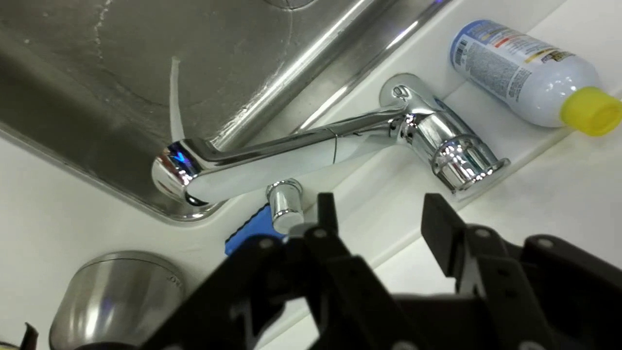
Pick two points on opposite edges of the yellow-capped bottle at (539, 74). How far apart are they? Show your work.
Actual size ≈ 6.6 cm
Endpoints: (522, 117), (551, 45)
Apparent size = √((551 − 522)² + (117 − 45)²) = 78 px
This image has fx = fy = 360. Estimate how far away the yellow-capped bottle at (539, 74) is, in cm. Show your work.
Distance from the camera = focal length × actual size / apparent size = 360 × 6.6 / 78 = 30.5 cm
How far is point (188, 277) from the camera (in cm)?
57.9
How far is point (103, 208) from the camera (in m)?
0.49
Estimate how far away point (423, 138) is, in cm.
35.1
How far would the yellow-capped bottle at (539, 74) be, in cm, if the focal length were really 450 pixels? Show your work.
Distance from the camera = focal length × actual size / apparent size = 450 × 6.6 / 78 = 38.1 cm
